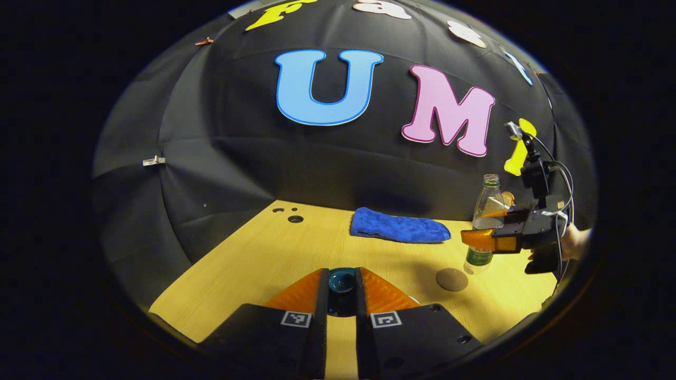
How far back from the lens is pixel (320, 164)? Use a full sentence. Pixel (320, 164) lies at roughly 554 millimeters from the camera.
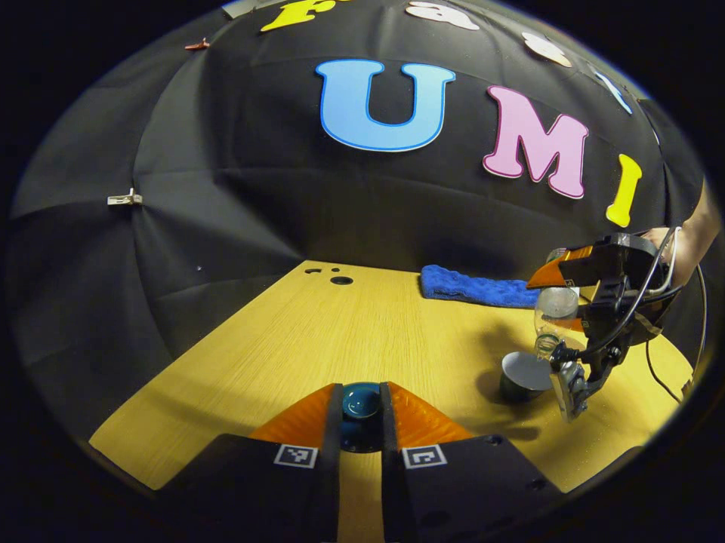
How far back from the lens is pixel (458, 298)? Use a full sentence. Pixel (458, 298) lies at roughly 510 millimeters from the camera.
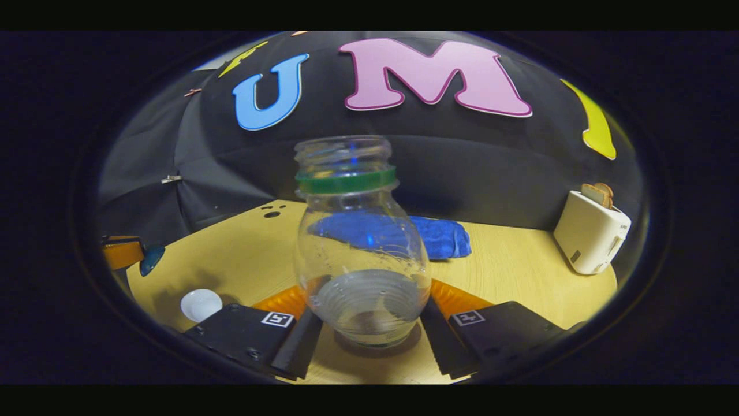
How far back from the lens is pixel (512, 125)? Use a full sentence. Pixel (512, 125) lies at roughly 254 millimeters from the camera.
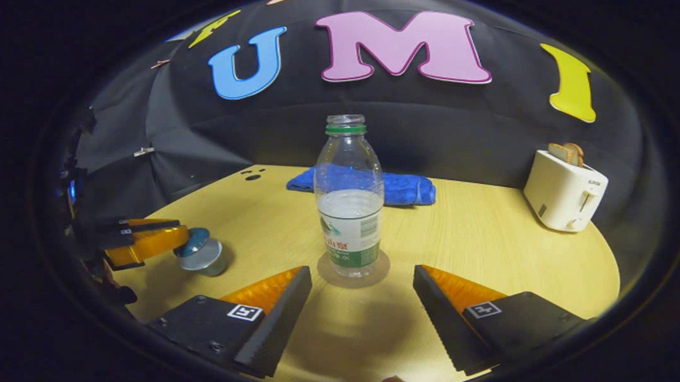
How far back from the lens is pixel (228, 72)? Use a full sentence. Pixel (228, 72) lies at roughly 474 millimeters from the camera.
